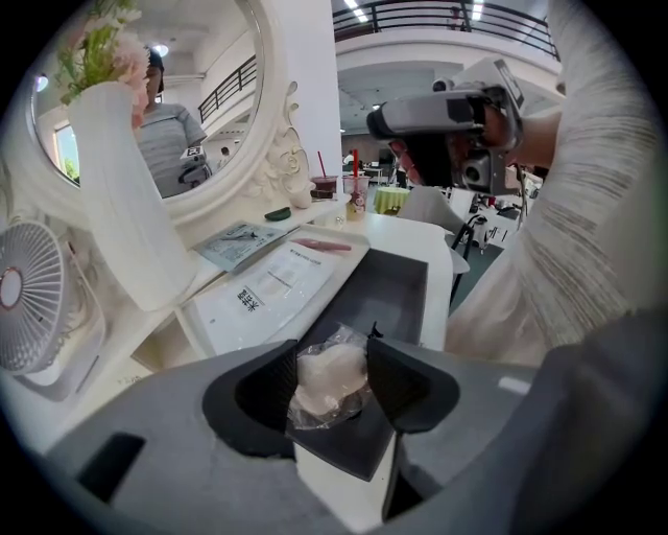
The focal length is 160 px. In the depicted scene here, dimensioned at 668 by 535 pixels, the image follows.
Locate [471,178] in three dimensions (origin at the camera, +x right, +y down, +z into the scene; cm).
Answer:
(15.3, -9.4, 12.9)

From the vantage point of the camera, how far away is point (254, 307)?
5.66 inches

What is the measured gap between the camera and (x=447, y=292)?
0.245 meters

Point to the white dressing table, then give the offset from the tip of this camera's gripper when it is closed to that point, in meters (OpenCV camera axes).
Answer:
(444,246), offset (0.286, -0.097, 0.257)

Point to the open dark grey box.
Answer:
(387, 298)

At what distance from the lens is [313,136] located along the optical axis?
1.436 ft

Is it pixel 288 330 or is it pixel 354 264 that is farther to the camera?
pixel 354 264

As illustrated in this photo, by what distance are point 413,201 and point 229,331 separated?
1217mm

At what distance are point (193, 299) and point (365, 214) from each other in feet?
1.782

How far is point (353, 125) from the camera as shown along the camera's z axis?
12.990 feet

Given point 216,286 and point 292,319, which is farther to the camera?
point 216,286

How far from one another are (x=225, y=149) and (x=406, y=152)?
13.58 inches

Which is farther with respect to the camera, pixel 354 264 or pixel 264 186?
pixel 264 186

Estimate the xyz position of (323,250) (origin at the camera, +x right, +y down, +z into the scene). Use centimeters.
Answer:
(-1.5, -1.8, 22.8)

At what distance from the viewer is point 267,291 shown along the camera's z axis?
16.2cm

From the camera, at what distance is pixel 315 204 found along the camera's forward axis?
1.235 feet

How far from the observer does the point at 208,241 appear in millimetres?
238

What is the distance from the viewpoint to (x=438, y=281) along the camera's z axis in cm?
26.8

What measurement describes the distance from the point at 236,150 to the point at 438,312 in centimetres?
48.1
